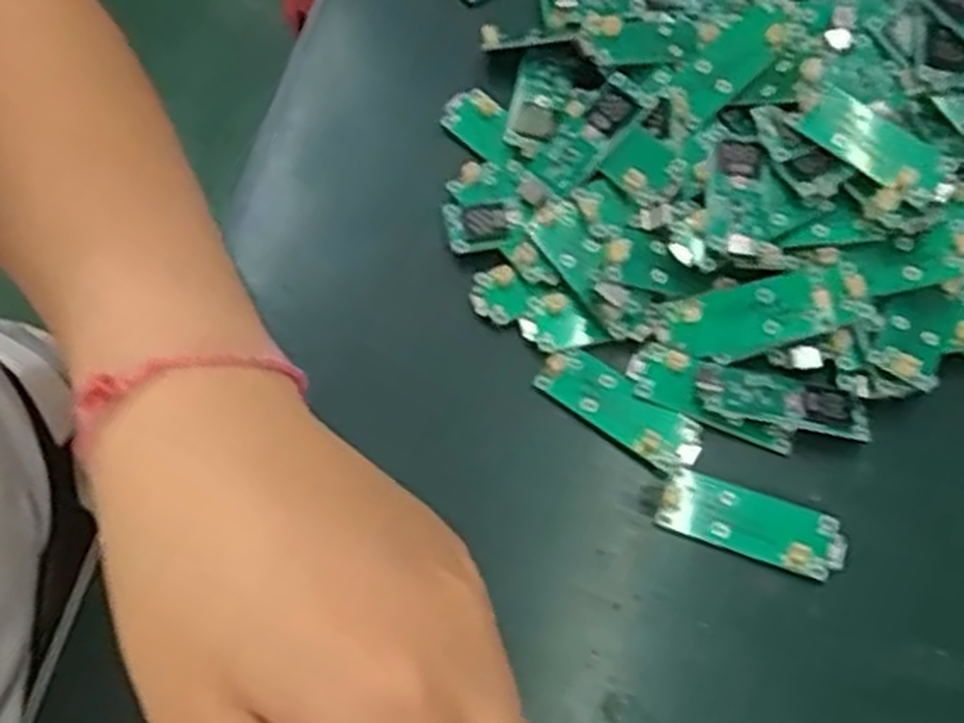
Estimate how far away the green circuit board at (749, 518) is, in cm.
27.2
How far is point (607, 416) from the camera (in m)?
0.28
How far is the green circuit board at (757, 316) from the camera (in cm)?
28.7
